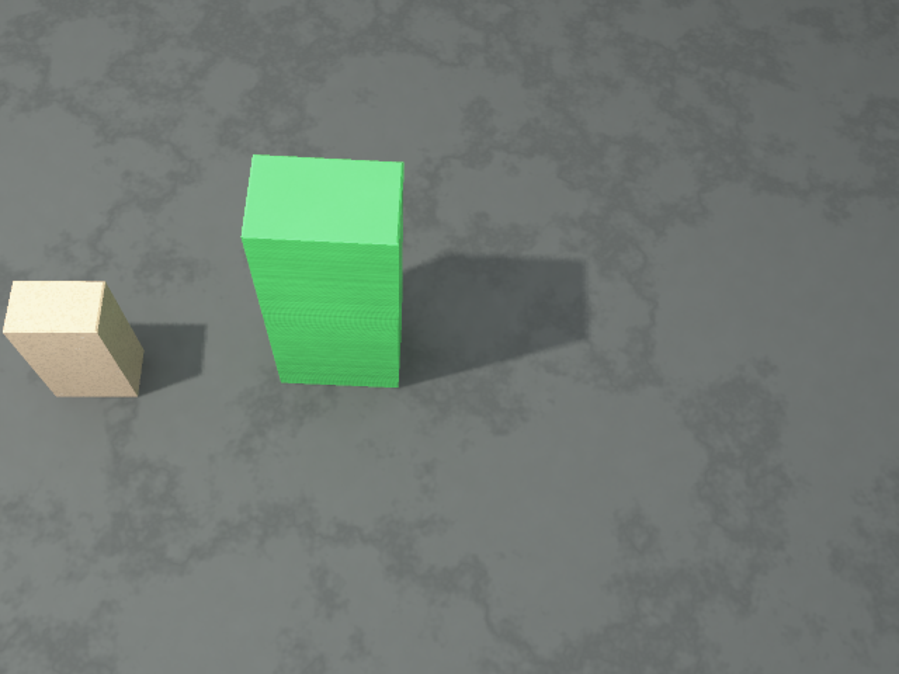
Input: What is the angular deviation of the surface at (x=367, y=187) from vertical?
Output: 90 deg
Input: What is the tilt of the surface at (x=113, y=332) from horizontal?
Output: 90 deg
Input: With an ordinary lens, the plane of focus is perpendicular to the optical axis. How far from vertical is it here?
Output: 64 deg
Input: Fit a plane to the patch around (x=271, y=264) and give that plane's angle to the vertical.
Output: 0 deg
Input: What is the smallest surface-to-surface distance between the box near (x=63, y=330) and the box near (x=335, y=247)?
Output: 0.07 metres
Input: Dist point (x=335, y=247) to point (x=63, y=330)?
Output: 0.13 metres
